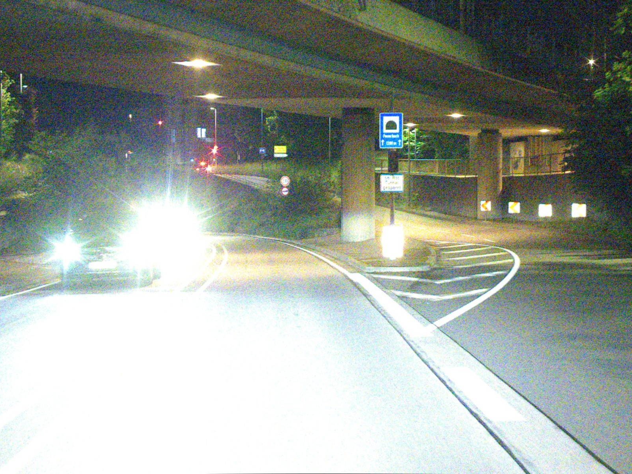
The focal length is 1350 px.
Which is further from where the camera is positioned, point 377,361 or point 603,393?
point 377,361

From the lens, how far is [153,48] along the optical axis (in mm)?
31151

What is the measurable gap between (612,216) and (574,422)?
4977 cm

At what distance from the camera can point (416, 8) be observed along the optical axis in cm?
3953

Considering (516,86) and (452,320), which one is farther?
(516,86)

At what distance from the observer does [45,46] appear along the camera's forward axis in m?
31.0

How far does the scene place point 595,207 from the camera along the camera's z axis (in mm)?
53604

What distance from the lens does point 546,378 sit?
11880 millimetres

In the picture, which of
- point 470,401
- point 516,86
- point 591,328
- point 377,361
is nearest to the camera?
point 470,401

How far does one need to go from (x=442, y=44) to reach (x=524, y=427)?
3335 cm

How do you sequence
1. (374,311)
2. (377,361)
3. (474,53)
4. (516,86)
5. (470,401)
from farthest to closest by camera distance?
(516,86)
(474,53)
(374,311)
(377,361)
(470,401)

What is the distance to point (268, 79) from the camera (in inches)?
1580

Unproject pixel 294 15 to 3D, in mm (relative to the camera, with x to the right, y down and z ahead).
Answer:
(-513, -5325, 32735)

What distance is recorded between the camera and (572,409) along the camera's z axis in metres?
10.1

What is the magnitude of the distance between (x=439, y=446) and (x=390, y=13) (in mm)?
29050

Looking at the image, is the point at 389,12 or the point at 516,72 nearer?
the point at 389,12

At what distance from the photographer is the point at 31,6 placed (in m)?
23.6

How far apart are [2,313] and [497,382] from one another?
1074 cm

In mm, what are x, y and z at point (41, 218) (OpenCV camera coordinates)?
(-8696, -575, 42855)

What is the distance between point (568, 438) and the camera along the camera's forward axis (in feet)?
29.2

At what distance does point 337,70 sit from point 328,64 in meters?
0.74

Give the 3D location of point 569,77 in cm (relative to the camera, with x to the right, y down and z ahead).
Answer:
(1124, -703, 5992)

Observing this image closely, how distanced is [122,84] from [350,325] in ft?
89.2
